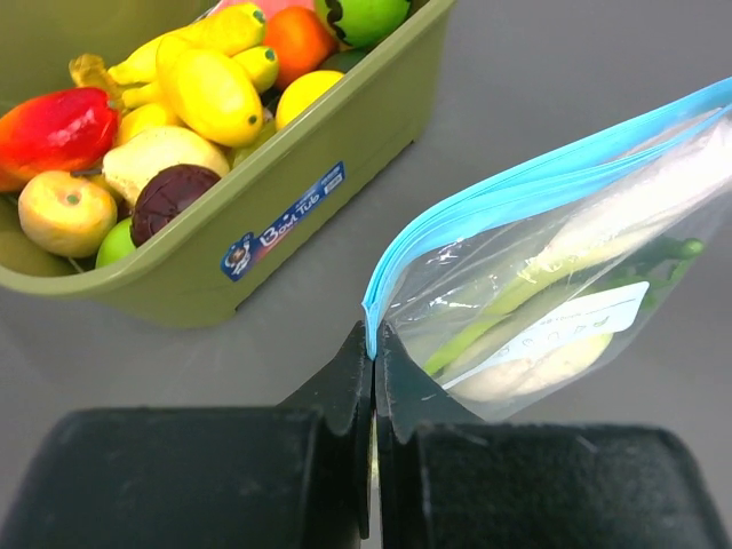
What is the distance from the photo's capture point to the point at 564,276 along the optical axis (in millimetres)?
182

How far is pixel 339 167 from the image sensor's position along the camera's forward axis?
1.110ft

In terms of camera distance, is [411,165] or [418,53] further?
[411,165]

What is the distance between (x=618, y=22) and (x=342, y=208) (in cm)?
37.2

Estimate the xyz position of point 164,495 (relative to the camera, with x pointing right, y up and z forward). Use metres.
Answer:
(-0.014, -0.015, 0.030)

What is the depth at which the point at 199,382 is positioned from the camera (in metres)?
0.373

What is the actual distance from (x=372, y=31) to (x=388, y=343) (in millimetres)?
315

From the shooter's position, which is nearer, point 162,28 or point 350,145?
point 350,145

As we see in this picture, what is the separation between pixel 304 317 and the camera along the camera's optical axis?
0.387 metres

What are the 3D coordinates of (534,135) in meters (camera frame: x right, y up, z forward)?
(0.160, 0.138, 0.438)

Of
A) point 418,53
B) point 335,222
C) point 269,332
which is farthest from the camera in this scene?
point 335,222

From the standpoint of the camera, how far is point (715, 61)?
45.5 centimetres

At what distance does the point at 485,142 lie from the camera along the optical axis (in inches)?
17.31

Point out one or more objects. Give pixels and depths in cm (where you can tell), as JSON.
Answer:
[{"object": "blue-green zip strip", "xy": [515, 189], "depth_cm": 13.9}, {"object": "white radish", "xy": [538, 366]}, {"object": "white-stalked leek", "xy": [641, 206], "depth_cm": 17.4}, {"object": "white label", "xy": [572, 326], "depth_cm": 22.9}]

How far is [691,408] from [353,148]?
12.81 inches

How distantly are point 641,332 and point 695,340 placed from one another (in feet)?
0.139

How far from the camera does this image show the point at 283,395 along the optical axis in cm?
36.4

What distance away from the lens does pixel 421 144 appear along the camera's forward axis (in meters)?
0.444
